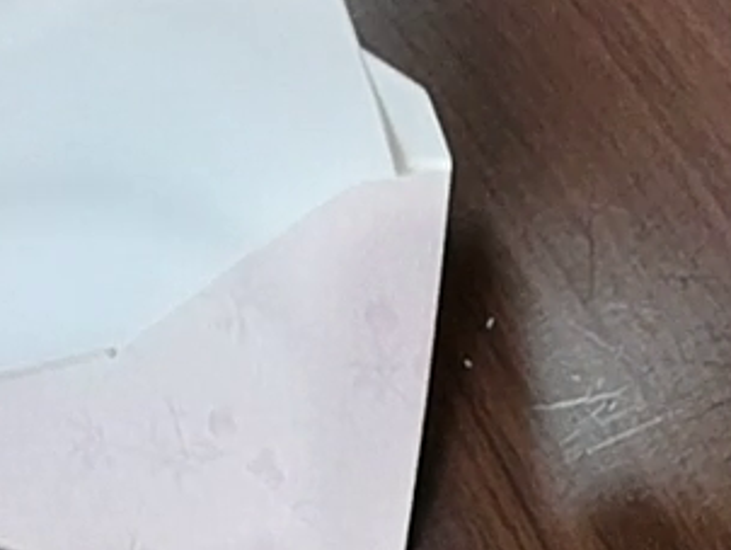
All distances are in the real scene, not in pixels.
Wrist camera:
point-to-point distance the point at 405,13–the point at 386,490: 114 mm
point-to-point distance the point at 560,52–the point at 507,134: 25 mm
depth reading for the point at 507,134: 190 mm
